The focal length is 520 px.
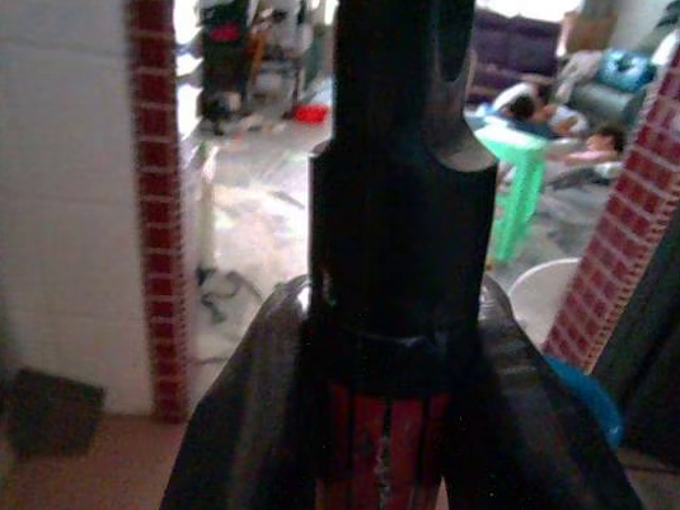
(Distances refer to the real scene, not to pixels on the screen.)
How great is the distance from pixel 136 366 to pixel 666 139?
1.077 meters

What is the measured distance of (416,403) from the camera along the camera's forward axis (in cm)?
6.7

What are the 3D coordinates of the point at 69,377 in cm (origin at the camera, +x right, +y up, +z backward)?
(-53.2, -24.0, -100.6)

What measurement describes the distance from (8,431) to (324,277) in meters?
1.090

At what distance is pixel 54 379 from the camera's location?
3.271 feet

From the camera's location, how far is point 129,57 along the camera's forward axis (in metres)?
0.717

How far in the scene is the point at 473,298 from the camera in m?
0.067

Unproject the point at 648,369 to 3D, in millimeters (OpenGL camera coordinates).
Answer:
(649, -240, -1082)

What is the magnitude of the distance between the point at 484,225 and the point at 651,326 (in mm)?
1142

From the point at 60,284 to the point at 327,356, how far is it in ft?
3.174

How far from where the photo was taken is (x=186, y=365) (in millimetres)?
1005

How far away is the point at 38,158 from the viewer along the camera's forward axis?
795 mm

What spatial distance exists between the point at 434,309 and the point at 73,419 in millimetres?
1100

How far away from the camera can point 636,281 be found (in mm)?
993

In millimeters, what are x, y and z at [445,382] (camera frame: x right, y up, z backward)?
(14, -17, -68)

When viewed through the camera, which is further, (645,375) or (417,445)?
(645,375)

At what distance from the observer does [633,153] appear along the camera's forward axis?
1.034m

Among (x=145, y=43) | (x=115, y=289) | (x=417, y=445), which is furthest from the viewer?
(x=115, y=289)

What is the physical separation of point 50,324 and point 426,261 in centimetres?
104.3

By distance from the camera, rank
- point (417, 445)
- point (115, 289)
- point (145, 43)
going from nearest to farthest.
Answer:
point (417, 445) < point (145, 43) < point (115, 289)

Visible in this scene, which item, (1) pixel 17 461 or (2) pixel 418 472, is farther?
(1) pixel 17 461

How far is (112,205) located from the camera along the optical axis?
831 millimetres

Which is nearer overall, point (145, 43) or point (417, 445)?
point (417, 445)
